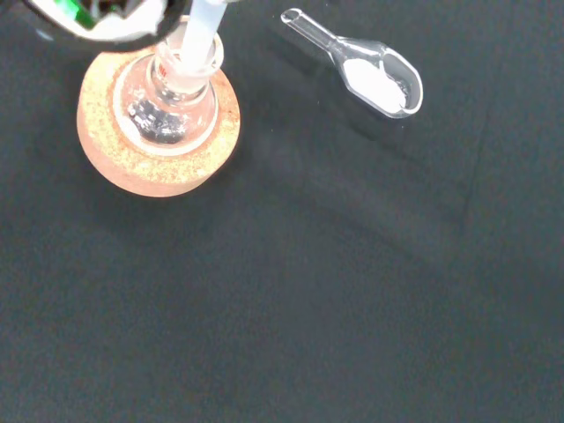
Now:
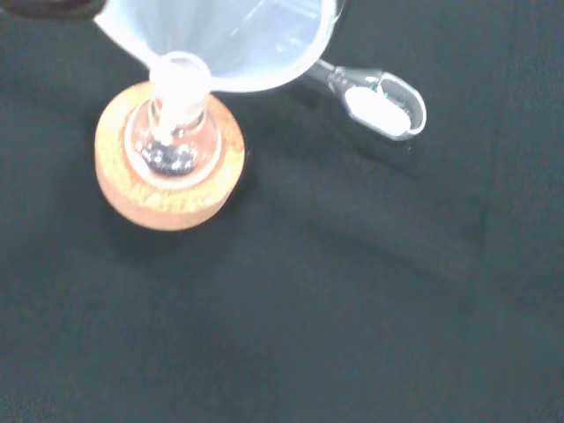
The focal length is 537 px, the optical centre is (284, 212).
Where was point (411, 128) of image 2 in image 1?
[408, 107]
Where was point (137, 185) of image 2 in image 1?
[126, 150]
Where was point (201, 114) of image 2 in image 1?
[203, 82]
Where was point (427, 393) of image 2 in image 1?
[400, 374]
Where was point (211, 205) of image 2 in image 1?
[203, 176]
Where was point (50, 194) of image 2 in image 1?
[27, 150]
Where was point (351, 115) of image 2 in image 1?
[348, 87]
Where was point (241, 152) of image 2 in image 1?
[236, 121]
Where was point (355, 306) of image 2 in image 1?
[338, 285]
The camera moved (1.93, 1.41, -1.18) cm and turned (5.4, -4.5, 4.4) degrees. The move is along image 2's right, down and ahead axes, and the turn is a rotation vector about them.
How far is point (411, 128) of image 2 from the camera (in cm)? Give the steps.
Match in image 1: (408, 107)
Lens distortion: small
With the camera's turn undone = (408, 107) rotated by (-5.4, 4.5, -4.4) degrees = (445, 146)
Parallax in x = 445 - 411 = 34 px
Pixels from centre = 445 - 284 = 161 px
Depth = (focal length * move right - pixels from centre * move ahead) / parallax = (537 * 1.93 - 161 * (-1.18)) / 34 = (1036.41 - (-189.98)) / 34 = 1226.39 / 34 = 36.1 cm
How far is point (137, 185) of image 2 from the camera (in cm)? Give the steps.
Match in image 1: (126, 150)
Lens distortion: small
With the camera's turn undone = (126, 150) rotated by (-5.4, 4.5, -4.4) degrees = (169, 212)
Parallax in x = 169 - 137 = 32 px
Pixels from centre = 169 - 284 = -115 px
Depth = (focal length * move right - pixels from centre * move ahead) / parallax = (537 * 1.93 - (-115) * (-1.18)) / 32 = (1036.41 - 135.7) / 32 = 900.71 / 32 = 28.1 cm
